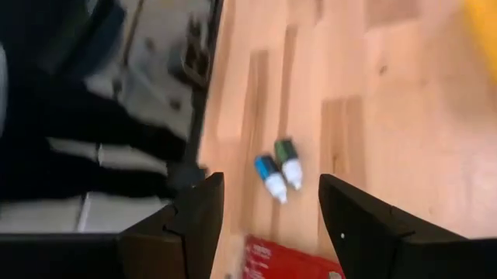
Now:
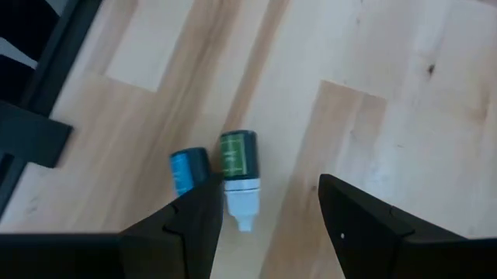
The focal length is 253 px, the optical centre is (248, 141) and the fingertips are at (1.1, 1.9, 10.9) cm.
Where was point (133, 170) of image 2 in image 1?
[239, 176]
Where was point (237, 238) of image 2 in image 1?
[295, 194]
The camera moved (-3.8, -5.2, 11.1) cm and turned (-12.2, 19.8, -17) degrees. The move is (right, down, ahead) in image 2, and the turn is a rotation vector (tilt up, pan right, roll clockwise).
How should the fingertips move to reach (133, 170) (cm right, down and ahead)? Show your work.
In image 1: (239, 176)
Lens distortion: small
Without the rotation = (239, 176) rotated by (12.2, -19.8, 17) degrees = (145, 105)
Parallax in y = 105 - 170 = -65 px
Pixels from centre = 105 - 141 = -36 px
Depth = (focal length * move down - pixels from centre * move ahead) / parallax = (253 * (-5.2) - (-36) * 11.1) / (-65) = (-1315.6 - (-399.6)) / (-65) = -916 / (-65) = 14.1 cm
Right of the camera = (x - centre x) * depth / focal length = (133 - 248) * 14.1 / 253 = -6.4 cm
Down from the camera = (y - centre y) * depth / focal length = (170 - 141) * 14.1 / 253 = 1.6 cm
From the fingertips = (right, down, depth) - fingertips = (-6.4, 1.6, 14.1) - (1.1, 1.9, 10.9) = (-7.5, -0.3, 3.2) cm
Is that point where the fingertips would close? no
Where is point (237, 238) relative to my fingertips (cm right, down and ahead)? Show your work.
In image 1: (295, 194)
Lens distortion: small
Without the rotation = (295, 194) rotated by (12.2, -19.8, 17) degrees = (198, 138)
Parallax in y = 138 - 238 = -100 px
Pixels from centre = 138 - 141 = -3 px
Depth = (focal length * move down - pixels from centre * move ahead) / parallax = (253 * (-5.2) - (-3) * 11.1) / (-100) = (-1315.6 - (-33.3)) / (-100) = -1282.3 / (-100) = 12.8 cm
Right of the camera = (x - centre x) * depth / focal length = (237 - 248) * 12.8 / 253 = -0.6 cm
Down from the camera = (y - centre y) * depth / focal length = (238 - 141) * 12.8 / 253 = 4.9 cm
From the fingertips = (right, down, depth) - fingertips = (-0.6, 4.9, 12.8) - (1.1, 1.9, 10.9) = (-1.7, 3.0, 1.9) cm
Is that point where the fingertips would close? no
